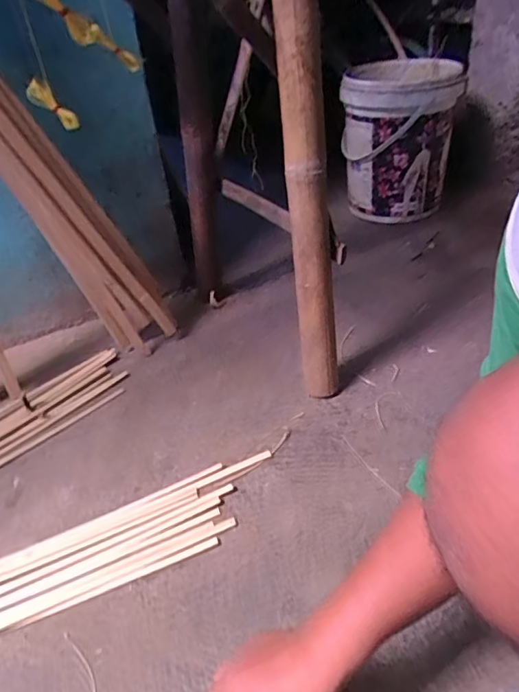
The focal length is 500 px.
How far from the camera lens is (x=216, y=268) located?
1279 millimetres

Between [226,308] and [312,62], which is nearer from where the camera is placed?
[312,62]

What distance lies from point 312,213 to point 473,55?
42.76 inches

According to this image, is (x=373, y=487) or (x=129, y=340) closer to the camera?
(x=373, y=487)

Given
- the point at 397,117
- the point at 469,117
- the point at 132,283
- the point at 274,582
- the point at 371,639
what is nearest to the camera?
the point at 371,639

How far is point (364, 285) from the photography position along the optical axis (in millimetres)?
1232

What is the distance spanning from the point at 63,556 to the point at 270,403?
0.411 meters

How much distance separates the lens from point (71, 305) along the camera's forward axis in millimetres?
1128

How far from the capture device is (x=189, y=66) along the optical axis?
1.112 metres

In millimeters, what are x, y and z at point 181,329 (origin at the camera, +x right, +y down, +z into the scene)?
(-170, -35, 1104)

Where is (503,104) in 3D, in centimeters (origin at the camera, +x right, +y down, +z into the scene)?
(71.2, -70.6, 147.1)

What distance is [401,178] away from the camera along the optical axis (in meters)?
1.418

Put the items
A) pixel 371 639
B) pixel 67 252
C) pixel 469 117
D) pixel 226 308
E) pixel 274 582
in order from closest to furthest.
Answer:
pixel 371 639, pixel 274 582, pixel 67 252, pixel 226 308, pixel 469 117

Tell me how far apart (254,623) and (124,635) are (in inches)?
6.42

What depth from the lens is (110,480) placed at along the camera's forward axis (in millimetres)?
805

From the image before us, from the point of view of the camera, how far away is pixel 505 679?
528 millimetres

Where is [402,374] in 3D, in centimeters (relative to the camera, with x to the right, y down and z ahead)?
(26.9, 5.4, 95.0)

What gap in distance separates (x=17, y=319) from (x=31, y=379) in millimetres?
145

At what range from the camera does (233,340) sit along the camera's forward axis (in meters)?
1.094

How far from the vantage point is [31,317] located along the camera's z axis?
108.0 centimetres

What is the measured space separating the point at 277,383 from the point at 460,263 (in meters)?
0.639

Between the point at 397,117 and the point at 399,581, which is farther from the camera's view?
the point at 397,117

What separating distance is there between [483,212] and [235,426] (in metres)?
1.110
